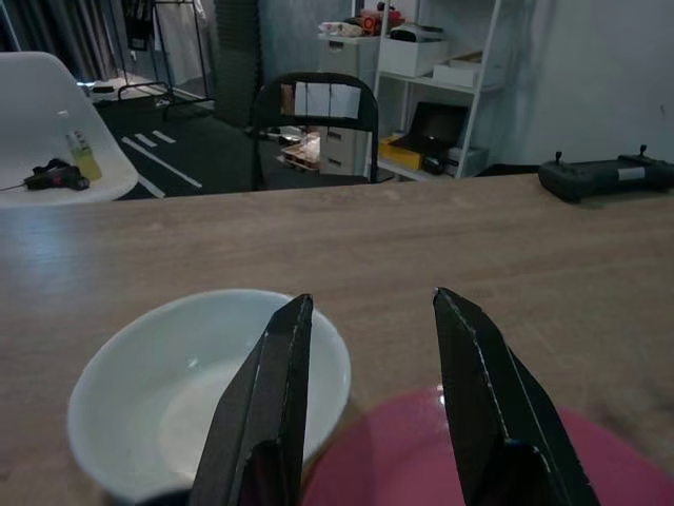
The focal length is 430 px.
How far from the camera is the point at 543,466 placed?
0.203 ft

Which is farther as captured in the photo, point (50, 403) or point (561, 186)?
point (561, 186)

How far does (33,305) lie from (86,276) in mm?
48

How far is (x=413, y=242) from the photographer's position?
18.03 inches

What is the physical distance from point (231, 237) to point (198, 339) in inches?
7.38

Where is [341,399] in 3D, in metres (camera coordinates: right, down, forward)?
(0.002, 0.075, 0.219)

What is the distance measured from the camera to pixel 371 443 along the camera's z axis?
23.7 centimetres

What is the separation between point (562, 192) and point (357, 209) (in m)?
0.279

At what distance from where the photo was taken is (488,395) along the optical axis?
0.073m

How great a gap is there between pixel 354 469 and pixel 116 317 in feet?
0.751

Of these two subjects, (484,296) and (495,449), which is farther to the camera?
(484,296)

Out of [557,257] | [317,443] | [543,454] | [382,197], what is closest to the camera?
[543,454]

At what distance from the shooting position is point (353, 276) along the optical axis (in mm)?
400

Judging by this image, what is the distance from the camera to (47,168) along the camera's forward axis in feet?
4.191

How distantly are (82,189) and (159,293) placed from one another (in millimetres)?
1040

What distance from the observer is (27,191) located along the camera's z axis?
3.887 ft

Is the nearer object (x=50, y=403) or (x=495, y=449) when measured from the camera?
(x=495, y=449)

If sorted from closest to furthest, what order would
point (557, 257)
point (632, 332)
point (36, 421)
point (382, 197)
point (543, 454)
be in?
point (543, 454)
point (36, 421)
point (632, 332)
point (557, 257)
point (382, 197)

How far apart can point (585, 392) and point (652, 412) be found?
1.54 inches

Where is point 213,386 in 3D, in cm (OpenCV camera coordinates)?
(-8.0, 8.7, 27.7)

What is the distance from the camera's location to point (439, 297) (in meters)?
0.108

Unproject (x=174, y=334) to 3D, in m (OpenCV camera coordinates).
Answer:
(-0.106, 0.054, 0.280)

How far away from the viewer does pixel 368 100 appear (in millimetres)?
1294
